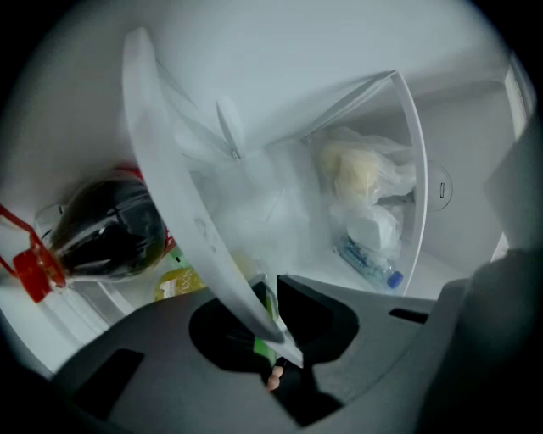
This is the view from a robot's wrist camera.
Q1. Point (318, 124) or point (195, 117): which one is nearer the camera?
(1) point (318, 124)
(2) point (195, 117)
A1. 2

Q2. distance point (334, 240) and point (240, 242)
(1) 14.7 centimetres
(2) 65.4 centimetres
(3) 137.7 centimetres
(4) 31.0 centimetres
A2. 4

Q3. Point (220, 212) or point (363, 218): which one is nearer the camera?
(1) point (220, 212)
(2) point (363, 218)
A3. 2

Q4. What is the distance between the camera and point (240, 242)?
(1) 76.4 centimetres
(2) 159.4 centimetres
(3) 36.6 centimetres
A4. 3

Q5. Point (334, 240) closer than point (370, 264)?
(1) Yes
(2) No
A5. 2

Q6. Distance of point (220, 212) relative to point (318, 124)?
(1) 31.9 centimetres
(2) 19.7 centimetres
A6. 1

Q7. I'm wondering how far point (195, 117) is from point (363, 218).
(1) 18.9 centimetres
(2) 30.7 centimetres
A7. 2

